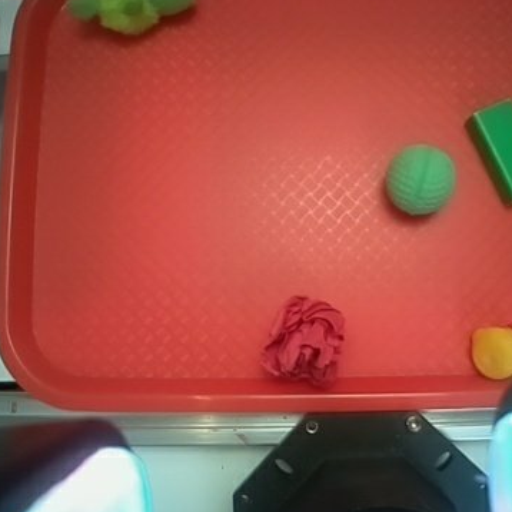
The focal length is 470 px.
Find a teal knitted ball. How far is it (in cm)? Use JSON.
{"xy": [421, 179], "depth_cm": 28.2}
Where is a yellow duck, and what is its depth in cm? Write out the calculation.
Position in the image: (499, 349)
Endpoints: (495, 327), (502, 379)
Size in the image = √((502 − 495)² + (379 − 327)²) = 52 px
Real size ≈ 3.2 cm
Distance from the camera = focal length × real size / size in the image = 470 × 3.2 / 52 = 28.9 cm
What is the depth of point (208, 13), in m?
0.316
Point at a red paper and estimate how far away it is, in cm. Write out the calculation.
Position in the image: (305, 341)
Endpoints: (295, 379), (314, 299)
Size in the image = √((314 − 295)² + (379 − 299)²) = 82 px
Real size ≈ 5.0 cm
Distance from the camera = focal length × real size / size in the image = 470 × 5.0 / 82 = 28.7 cm
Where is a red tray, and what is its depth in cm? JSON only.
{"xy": [319, 16], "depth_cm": 31.7}
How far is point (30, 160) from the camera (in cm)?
30.1
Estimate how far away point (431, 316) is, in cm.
30.0
